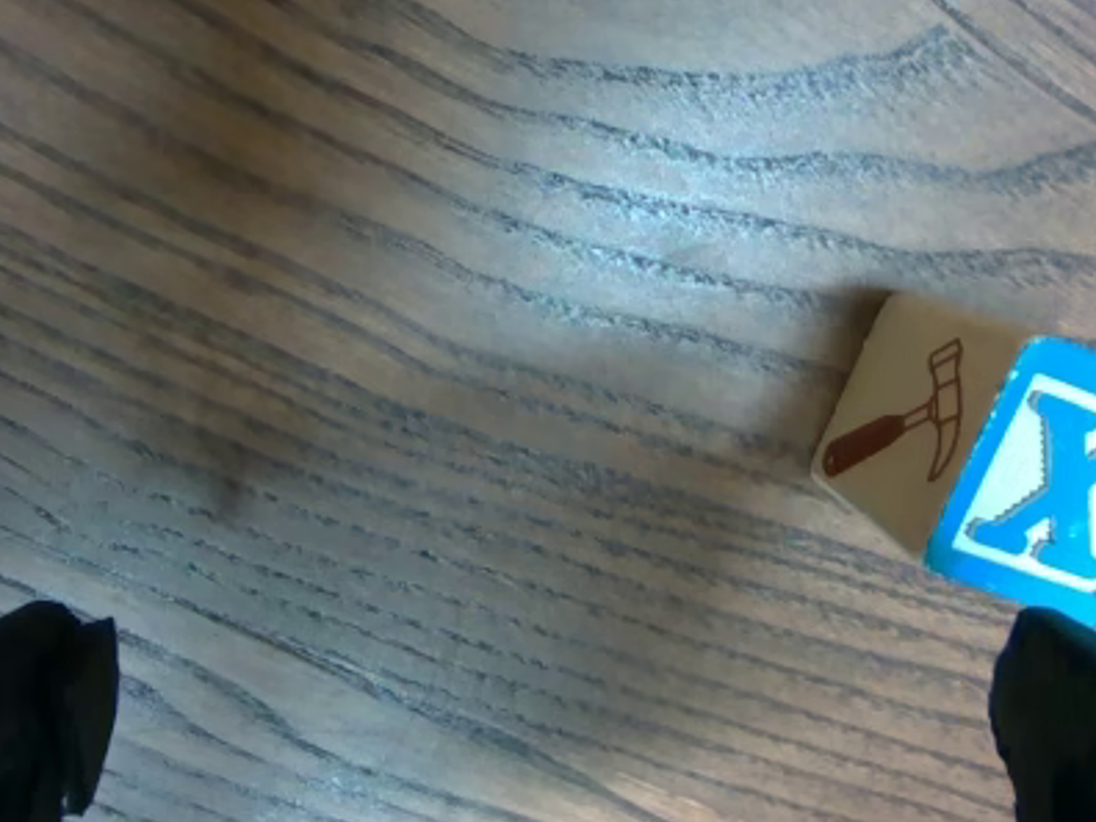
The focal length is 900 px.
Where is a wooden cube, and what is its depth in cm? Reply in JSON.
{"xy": [1011, 449], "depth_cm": 10.5}
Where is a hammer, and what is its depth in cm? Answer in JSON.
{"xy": [864, 444], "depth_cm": 12.4}
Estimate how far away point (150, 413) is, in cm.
12.2
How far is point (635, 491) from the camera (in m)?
0.13
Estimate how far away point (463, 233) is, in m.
0.12
